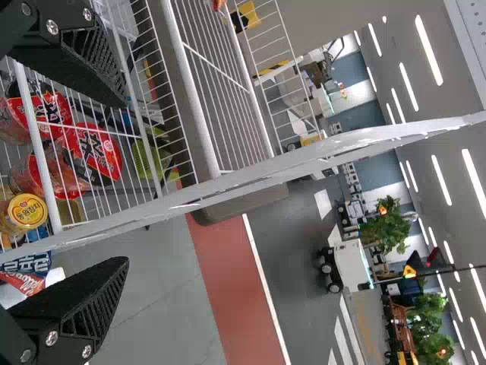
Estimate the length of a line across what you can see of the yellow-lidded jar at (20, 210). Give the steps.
Real span ≈ 7.8 cm
Edge pixels: (17, 194), (26, 231)
Span in pixels = sqrt((26 - 17)^2 + (231 - 194)^2) = 38 px
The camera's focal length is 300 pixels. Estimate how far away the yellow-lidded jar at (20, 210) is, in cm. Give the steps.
Depth = focal length * real span / span in pixels = 300 * 7.8 / 38 = 61.6 cm
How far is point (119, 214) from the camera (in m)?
0.384
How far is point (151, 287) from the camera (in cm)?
148.2
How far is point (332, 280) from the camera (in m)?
4.721
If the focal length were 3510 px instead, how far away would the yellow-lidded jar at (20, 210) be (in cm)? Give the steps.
Depth = focal length * real span / span in pixels = 3510 * 7.8 / 38 = 720.5 cm
